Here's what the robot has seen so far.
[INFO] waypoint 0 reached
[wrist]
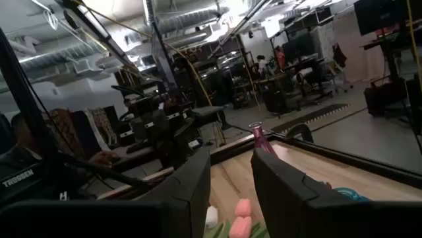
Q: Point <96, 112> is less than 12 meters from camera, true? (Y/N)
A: Y
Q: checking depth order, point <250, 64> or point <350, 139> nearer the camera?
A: The closer one is point <350, 139>.
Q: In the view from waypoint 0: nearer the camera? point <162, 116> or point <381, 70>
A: Point <162, 116> sits closer.
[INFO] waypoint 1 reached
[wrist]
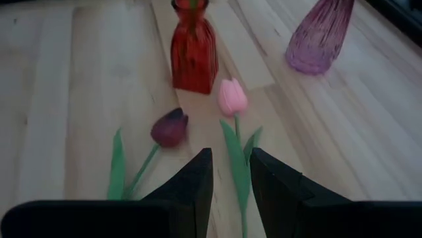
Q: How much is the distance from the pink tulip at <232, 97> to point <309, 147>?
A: approx 0.11 meters
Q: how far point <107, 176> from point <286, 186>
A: Around 0.21 meters, point to point.
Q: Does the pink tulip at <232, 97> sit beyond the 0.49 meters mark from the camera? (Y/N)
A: N
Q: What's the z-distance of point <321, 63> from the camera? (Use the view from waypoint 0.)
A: The depth is 4.80 meters.
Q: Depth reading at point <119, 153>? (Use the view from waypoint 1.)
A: Somewhere near 0.24 meters.
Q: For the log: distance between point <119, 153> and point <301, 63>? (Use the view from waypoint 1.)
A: I'd say 0.26 meters.
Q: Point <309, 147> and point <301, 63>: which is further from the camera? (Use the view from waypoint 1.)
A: It's point <301, 63>.
